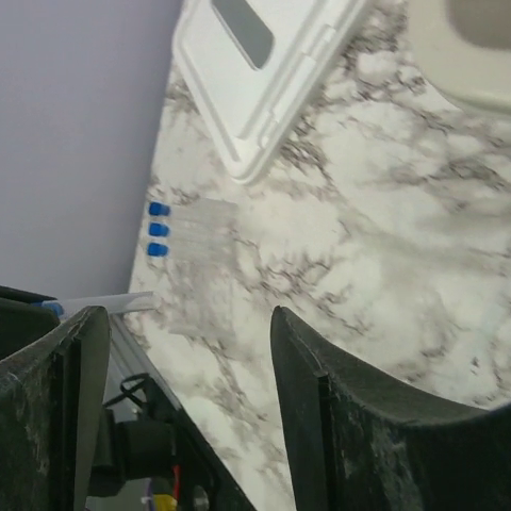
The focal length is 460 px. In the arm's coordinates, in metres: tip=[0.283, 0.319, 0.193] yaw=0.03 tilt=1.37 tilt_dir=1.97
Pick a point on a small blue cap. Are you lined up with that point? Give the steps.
Small blue cap: at (157, 249)
Going straight down, the gripper lands at: (499, 341)
Error right in the picture ~ -0.234 m
Error up in the picture ~ 0.101 m
Picture right, in the arm's axes = (cos(yaw), sin(yaw)) = (cos(0.03), sin(0.03)) = (1.000, 0.030)
Picture up, in the arm's axes = (-sin(yaw), cos(yaw)) = (-0.030, 1.000)
Move = error right * picture right + error up * picture up = -0.234 * (1.000, 0.030) + 0.101 * (-0.030, 1.000) = (-0.237, 0.094) m
Target = tip + move = (0.283, 0.319) + (-0.237, 0.094) = (0.046, 0.413) m
Length of the move = sqrt((-0.237)**2 + 0.094**2) = 0.255 m
Lined up (within 0.02 m)? 0.255 >= 0.02, so no
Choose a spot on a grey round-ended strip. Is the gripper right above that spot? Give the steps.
Grey round-ended strip: at (244, 26)
Going straight down, the gripper lands at: (499, 341)
Error right in the picture ~ -0.165 m
Error up in the picture ~ 0.316 m
Picture right, in the arm's axes = (cos(yaw), sin(yaw)) = (cos(0.03), sin(0.03)) = (1.000, 0.030)
Picture up, in the arm's axes = (-sin(yaw), cos(yaw)) = (-0.030, 1.000)
Move = error right * picture right + error up * picture up = -0.165 * (1.000, 0.030) + 0.316 * (-0.030, 1.000) = (-0.174, 0.311) m
Target = tip + move = (0.283, 0.319) + (-0.174, 0.311) = (0.109, 0.630) m
Length of the move = sqrt((-0.174)**2 + 0.311**2) = 0.356 m
Lined up (within 0.02 m)? 0.356 >= 0.02, so no
